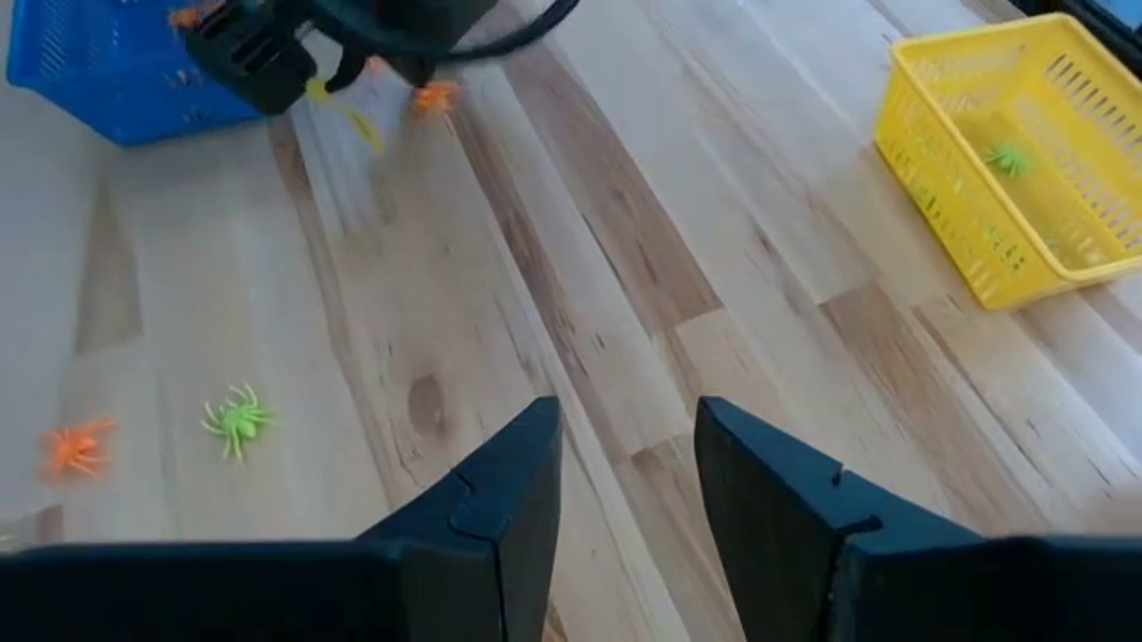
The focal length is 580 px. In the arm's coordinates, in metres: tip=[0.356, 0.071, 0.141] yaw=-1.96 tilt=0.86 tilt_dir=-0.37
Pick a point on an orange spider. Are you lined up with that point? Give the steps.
Orange spider: at (74, 443)
Where the gripper would land if it went straight down: (615, 538)
Gap right in the picture ≈ -0.239 m
Gap up in the picture ≈ 0.038 m
Picture right, in the arm's axes = (cos(yaw), sin(yaw)) = (cos(-1.96), sin(-1.96)) = (-0.379, -0.925)
Picture up, in the arm's axes = (-sin(yaw), cos(yaw)) = (0.925, -0.379)
Move = gap right × picture right + gap up × picture up = -0.239 × (-0.379, -0.925) + 0.038 × (0.925, -0.379) = (0.126, 0.207) m
New position = tip + move = (0.356, 0.071) + (0.126, 0.207) = (0.482, 0.278) m
Distance to move = √(0.126² + 0.207²) = 0.242 m
Lined up (within 0.02 m)? 0.242 ≥ 0.02, so no
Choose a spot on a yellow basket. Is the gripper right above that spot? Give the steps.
Yellow basket: at (1017, 86)
Where the gripper would land if it went straight down: (615, 538)
Gap right in the picture ≈ 0.243 m
Gap up in the picture ≈ 0.248 m
Picture right, in the arm's axes = (cos(yaw), sin(yaw)) = (cos(-1.96), sin(-1.96)) = (-0.379, -0.925)
Picture up, in the arm's axes = (-sin(yaw), cos(yaw)) = (0.925, -0.379)
Move = gap right × picture right + gap up × picture up = 0.243 × (-0.379, -0.925) + 0.248 × (0.925, -0.379) = (0.137, -0.319) m
New position = tip + move = (0.356, 0.071) + (0.137, -0.319) = (0.493, -0.248) m
Distance to move = √(0.137² + (-0.319)²) = 0.347 m
Lined up (within 0.02 m)? 0.347 ≥ 0.02, so no
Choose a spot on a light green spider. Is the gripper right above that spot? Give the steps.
Light green spider: at (239, 418)
Where the gripper would land if it went straight down: (615, 538)
Gap right in the picture ≈ -0.169 m
Gap up in the picture ≈ 0.051 m
Picture right, in the arm's axes = (cos(yaw), sin(yaw)) = (cos(-1.96), sin(-1.96)) = (-0.379, -0.925)
Picture up, in the arm's axes = (-sin(yaw), cos(yaw)) = (0.925, -0.379)
Move = gap right × picture right + gap up × picture up = -0.169 × (-0.379, -0.925) + 0.051 × (0.925, -0.379) = (0.111, 0.137) m
New position = tip + move = (0.356, 0.071) + (0.111, 0.137) = (0.467, 0.208) m
Distance to move = √(0.111² + 0.137²) = 0.176 m
Lined up (within 0.02 m)? 0.176 ≥ 0.02, so no
